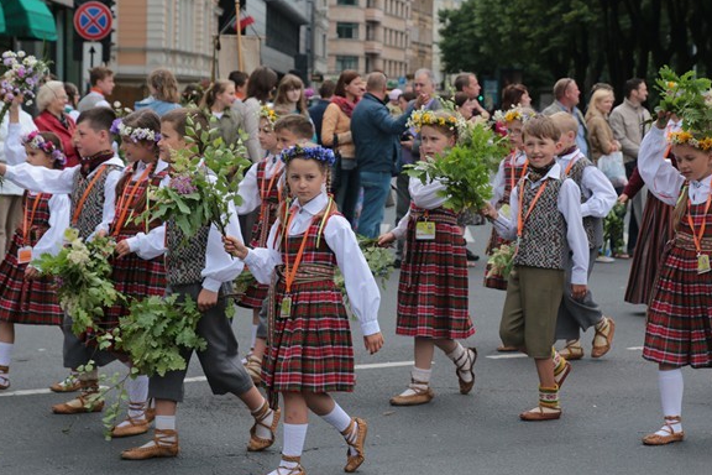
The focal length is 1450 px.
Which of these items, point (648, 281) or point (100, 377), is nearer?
point (100, 377)

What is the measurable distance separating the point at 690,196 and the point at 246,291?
10.1 feet

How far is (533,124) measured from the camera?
8.72 meters

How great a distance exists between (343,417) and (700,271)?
228 cm

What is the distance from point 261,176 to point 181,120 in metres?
2.16

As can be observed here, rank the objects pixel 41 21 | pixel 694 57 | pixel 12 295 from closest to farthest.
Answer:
pixel 12 295 → pixel 41 21 → pixel 694 57

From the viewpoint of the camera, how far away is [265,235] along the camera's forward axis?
31.2ft

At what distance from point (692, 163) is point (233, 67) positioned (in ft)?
54.1

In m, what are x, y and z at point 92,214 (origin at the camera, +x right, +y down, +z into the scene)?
(-1.52, -0.13, 8.33)

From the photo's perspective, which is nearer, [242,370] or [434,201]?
[242,370]

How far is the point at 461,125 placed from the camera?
30.0 ft

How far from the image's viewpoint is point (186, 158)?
23.2ft

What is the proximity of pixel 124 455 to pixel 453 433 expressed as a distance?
6.24 ft

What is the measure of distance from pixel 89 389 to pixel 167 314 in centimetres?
167

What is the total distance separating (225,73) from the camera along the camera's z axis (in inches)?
955

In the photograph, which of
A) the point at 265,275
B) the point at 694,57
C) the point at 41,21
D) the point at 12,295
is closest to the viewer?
the point at 265,275

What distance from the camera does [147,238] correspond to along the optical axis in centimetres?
756

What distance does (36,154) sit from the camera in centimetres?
964

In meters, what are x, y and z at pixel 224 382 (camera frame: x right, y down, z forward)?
(-0.69, 0.76, 7.54)

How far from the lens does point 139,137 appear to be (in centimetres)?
793

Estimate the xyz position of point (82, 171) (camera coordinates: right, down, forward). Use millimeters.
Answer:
(-1620, -391, 8546)

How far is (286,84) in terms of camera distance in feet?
47.3

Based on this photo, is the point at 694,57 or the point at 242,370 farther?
the point at 694,57
